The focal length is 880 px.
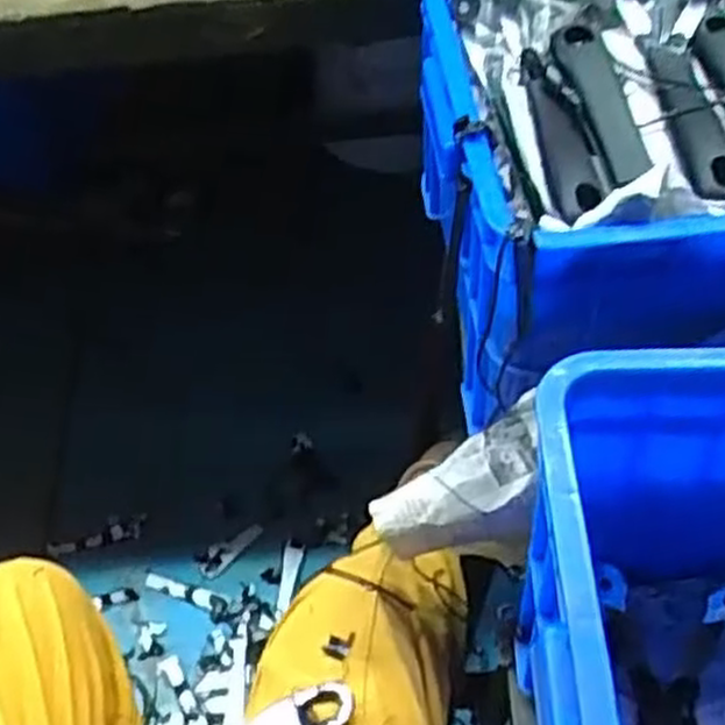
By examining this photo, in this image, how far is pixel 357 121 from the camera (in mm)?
1437

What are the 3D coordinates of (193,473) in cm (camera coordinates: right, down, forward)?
(-26.7, 17.4, 140.1)

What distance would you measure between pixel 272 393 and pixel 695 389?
96.6 centimetres

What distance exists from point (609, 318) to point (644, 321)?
23 millimetres

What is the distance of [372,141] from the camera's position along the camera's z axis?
1501 millimetres

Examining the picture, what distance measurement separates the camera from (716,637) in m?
0.522

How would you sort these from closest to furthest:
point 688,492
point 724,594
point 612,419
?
point 612,419 < point 688,492 < point 724,594

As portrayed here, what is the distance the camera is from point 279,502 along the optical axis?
1.250 m

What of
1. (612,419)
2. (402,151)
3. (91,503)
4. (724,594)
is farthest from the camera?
(402,151)

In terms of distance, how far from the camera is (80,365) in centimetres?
126.9

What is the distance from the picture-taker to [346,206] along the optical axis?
4.573ft

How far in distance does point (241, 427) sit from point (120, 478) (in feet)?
0.676

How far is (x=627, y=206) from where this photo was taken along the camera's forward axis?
0.442 m

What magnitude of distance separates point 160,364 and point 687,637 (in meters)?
0.922

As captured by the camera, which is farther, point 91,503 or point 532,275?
point 91,503

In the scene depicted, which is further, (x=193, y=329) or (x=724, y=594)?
(x=193, y=329)

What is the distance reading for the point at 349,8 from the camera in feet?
2.354

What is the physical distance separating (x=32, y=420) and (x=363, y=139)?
2.304 ft

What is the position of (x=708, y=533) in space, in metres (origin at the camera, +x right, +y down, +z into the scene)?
(0.196, 0.097, 0.508)

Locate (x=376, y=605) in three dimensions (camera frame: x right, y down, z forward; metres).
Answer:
(0.008, 0.143, 0.526)

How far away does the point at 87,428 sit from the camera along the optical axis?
1327mm

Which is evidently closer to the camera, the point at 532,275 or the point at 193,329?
the point at 532,275

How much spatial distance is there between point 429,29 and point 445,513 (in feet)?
1.202
